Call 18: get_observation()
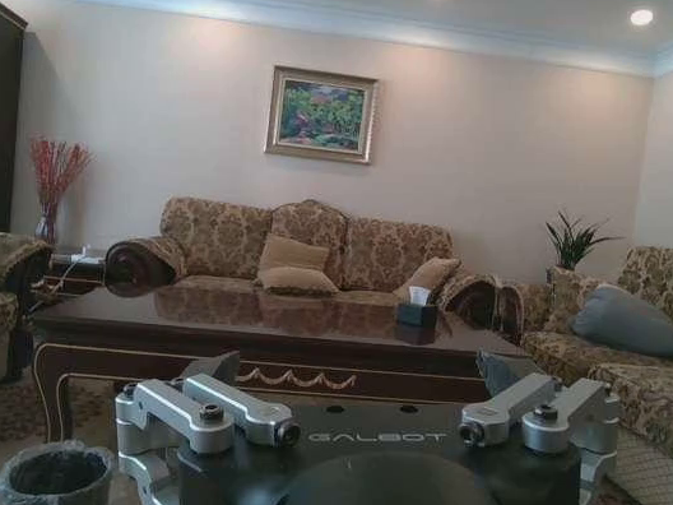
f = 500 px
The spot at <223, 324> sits 5.6 feet from the camera.
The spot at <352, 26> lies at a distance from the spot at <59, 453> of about 11.2 feet.
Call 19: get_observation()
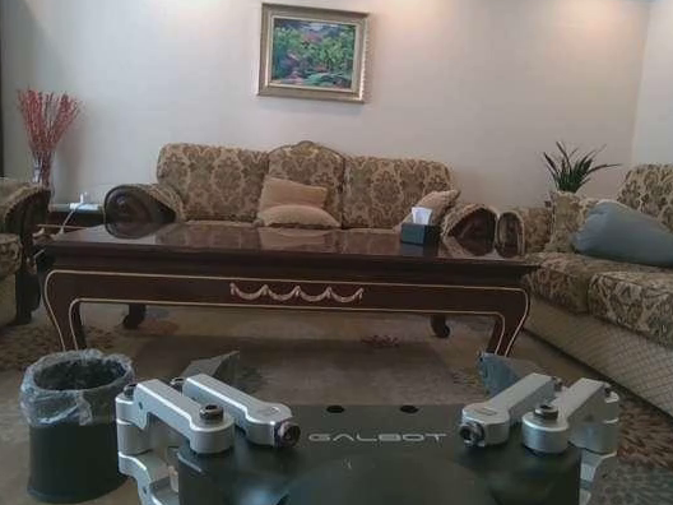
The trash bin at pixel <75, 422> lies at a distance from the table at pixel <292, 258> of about 2.6 feet.
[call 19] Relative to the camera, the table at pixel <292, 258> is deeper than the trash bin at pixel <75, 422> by 2.0 feet.
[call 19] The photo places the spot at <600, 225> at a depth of 7.5 feet.
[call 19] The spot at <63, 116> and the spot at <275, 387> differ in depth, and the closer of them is the spot at <275, 387>.
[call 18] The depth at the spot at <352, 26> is 12.1 feet.
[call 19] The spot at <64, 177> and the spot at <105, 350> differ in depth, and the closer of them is the spot at <105, 350>.
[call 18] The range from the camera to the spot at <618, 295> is 7.4 feet.
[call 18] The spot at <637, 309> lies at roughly 7.2 feet from the camera.
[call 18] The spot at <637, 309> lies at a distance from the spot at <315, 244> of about 6.5 feet.
